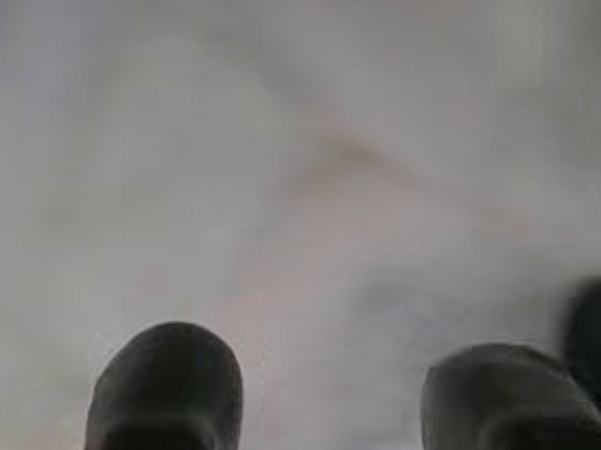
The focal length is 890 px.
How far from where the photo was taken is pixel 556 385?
8.6 centimetres

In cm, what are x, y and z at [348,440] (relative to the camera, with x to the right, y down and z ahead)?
(3.4, 15.1, 61.4)

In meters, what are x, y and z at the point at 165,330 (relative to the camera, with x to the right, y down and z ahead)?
(-0.015, 0.012, 0.100)

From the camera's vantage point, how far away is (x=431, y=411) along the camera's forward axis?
3.93 inches

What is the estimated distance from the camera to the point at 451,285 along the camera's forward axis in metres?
0.613

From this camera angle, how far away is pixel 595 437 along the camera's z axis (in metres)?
0.073

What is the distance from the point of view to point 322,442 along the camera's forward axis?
616mm

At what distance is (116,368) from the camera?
0.309 ft

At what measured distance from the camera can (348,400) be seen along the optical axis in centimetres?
61.5

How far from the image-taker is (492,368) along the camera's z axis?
0.300ft

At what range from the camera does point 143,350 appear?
0.096 metres

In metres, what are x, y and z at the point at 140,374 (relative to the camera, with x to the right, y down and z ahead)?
(-0.016, 0.015, 0.088)
